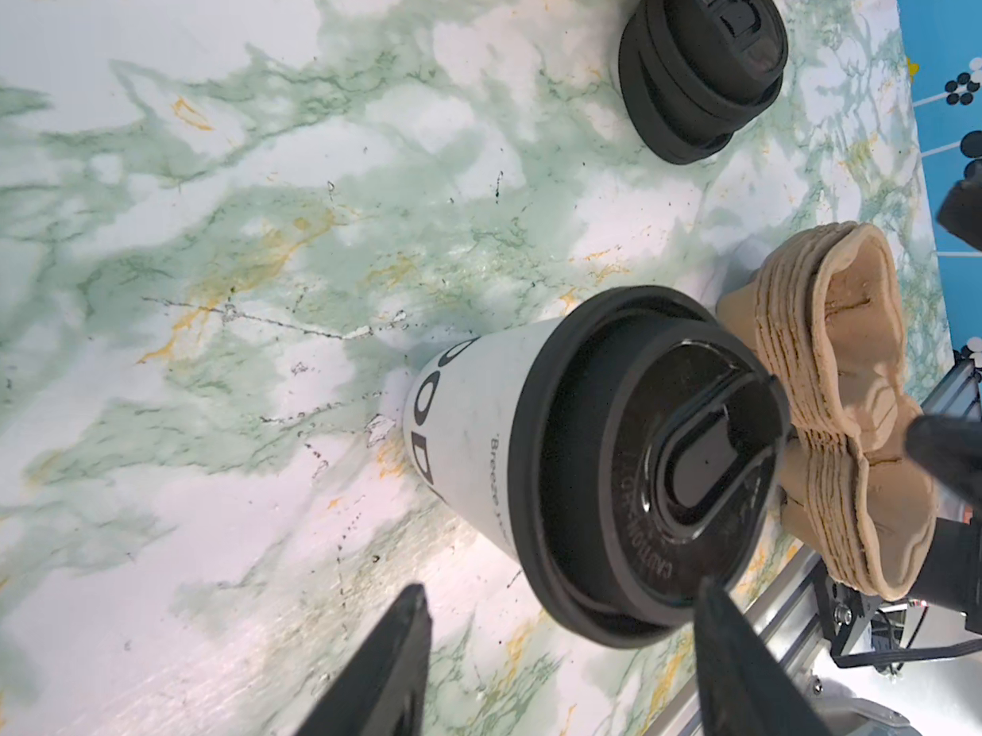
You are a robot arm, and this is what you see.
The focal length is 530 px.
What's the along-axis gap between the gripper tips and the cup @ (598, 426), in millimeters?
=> 34 millimeters
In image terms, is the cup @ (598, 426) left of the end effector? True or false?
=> false
